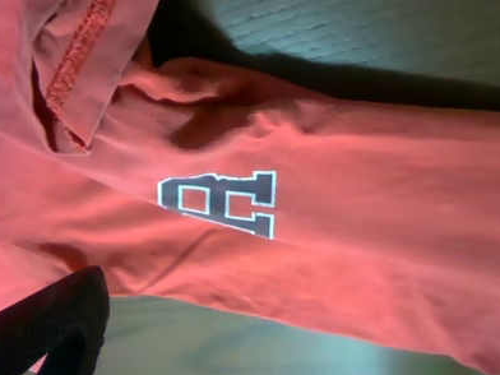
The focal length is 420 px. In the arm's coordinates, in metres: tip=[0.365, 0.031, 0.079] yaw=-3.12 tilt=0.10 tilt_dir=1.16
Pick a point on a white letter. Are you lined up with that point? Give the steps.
White letter: pixel (222, 202)
Where the gripper would land: (317, 131)
Gap right in the picture ≈ -0.041 m
Gap up in the picture ≈ -0.034 m
Picture right, in the arm's axes = (cos(yaw), sin(yaw)) = (cos(-3.12), sin(-3.12)) = (-1.000, -0.022)
Picture up, in the arm's axes = (-sin(yaw), cos(yaw)) = (0.022, -1.000)
Move = gap right × picture right + gap up × picture up = -0.041 × (-1.000, -0.022) + (-0.034) × (0.022, -1.000) = (0.040, 0.035) m
Target = tip + move = (0.365, 0.031) + (0.040, 0.035) = (0.405, 0.066) m
Distance to move = √(0.040² + 0.035²) = 0.053 m
Lined up (within 0.02 m)? 0.053 ≥ 0.02, so no
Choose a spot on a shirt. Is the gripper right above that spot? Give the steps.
Shirt: pixel (440, 225)
Where the gripper would land: (317, 131)
Gap right in the picture ≈ 0.059 m
Gap up in the picture ≈ -0.052 m
Picture right, in the arm's axes = (cos(yaw), sin(yaw)) = (cos(-3.12), sin(-3.12)) = (-1.000, -0.022)
Picture up, in the arm's axes = (-sin(yaw), cos(yaw)) = (0.022, -1.000)
Move = gap right × picture right + gap up × picture up = 0.059 × (-1.000, -0.022) + (-0.052) × (0.022, -1.000) = (-0.060, 0.051) m
Target = tip + move = (0.365, 0.031) + (-0.060, 0.051) = (0.305, 0.082) m
Distance to move = √((-0.060)² + 0.051²) = 0.079 m
Lined up (within 0.02 m)? 0.079 ≥ 0.02, so no
